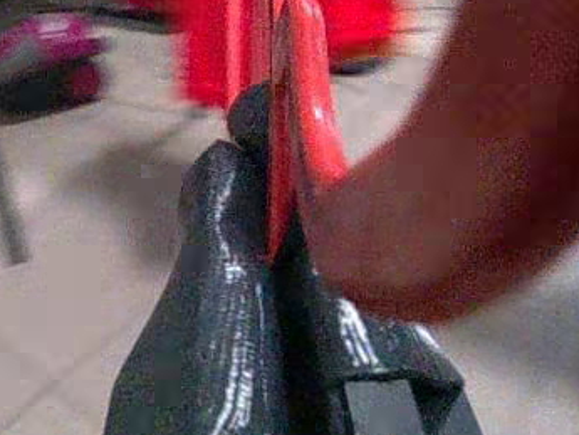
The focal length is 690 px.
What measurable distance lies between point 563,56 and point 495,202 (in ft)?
0.047

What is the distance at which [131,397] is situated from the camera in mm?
66

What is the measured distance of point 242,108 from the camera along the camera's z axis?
0.102m

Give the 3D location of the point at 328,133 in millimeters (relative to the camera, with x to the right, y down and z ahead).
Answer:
(4, -9, 74)

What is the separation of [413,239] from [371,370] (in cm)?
1.4

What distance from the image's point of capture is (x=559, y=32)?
6.2cm

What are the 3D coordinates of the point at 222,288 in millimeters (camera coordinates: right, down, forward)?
(-7, 7, 69)

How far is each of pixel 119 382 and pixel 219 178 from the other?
1.13 inches

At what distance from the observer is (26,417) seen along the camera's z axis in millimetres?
885

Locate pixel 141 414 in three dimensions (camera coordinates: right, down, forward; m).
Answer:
(-0.014, 0.018, 0.063)

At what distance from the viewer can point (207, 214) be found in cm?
7.9

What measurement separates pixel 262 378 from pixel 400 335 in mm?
16

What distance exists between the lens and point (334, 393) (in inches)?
2.67

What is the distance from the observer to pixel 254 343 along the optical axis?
0.067 metres

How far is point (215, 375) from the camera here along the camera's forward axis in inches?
2.49

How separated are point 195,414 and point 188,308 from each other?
1.1 centimetres

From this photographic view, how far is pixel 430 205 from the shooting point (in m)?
0.067

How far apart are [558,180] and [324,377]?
28mm
